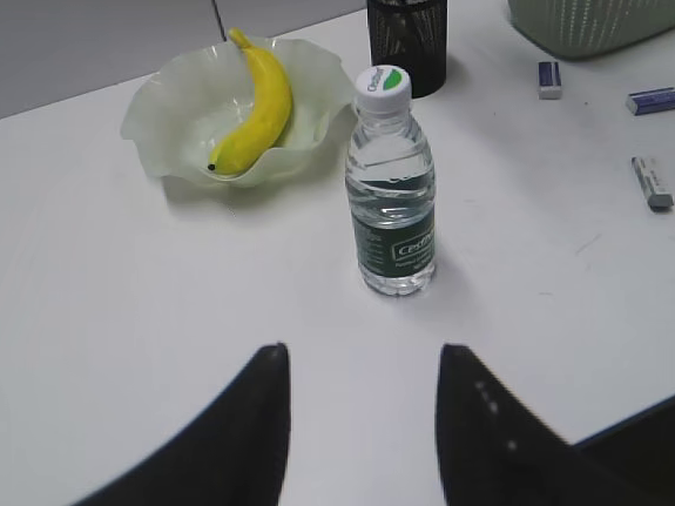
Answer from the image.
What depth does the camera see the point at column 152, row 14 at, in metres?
That's 0.646m.

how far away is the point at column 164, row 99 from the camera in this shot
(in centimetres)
57.6cm from the camera.

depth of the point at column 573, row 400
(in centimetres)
Approximately 36.5cm.

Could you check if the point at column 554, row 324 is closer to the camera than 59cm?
Yes

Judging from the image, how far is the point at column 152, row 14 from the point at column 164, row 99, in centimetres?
Just about 13.8cm.

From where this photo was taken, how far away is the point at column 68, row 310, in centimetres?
Estimated at 46.8cm.

